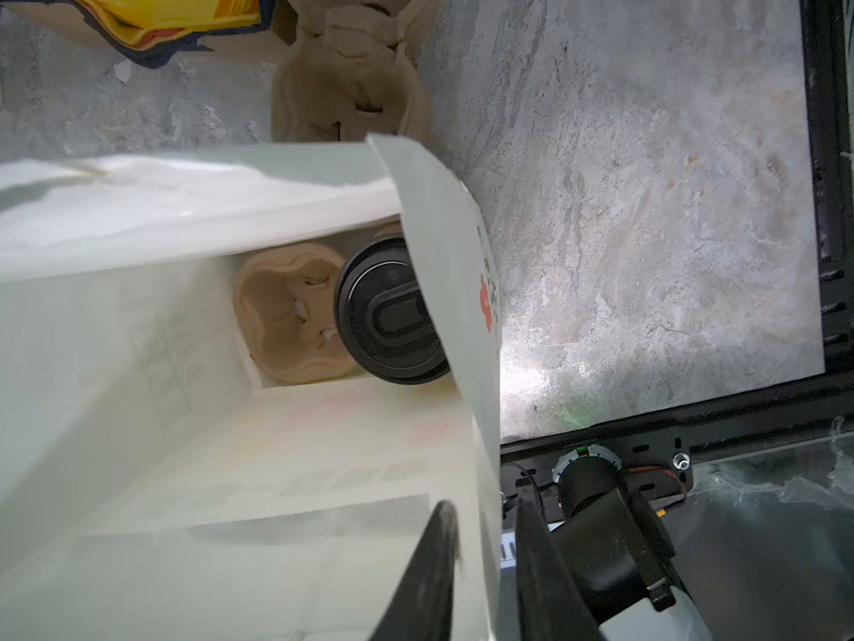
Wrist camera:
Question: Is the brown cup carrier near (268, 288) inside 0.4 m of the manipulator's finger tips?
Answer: yes

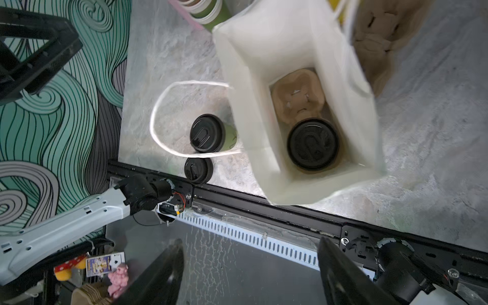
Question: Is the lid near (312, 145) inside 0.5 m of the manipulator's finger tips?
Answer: yes

